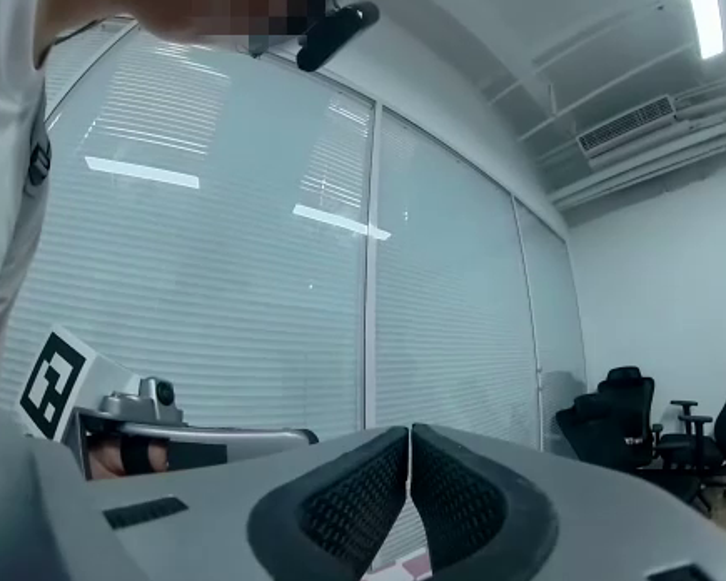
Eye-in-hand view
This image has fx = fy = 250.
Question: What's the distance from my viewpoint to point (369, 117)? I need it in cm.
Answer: 94.9 centimetres

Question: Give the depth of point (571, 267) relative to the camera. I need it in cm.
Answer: 190.6 centimetres

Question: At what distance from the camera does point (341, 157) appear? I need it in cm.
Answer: 83.6 centimetres

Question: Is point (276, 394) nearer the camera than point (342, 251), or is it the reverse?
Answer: point (276, 394)

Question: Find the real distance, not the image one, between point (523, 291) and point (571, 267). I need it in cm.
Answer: 128.1 centimetres

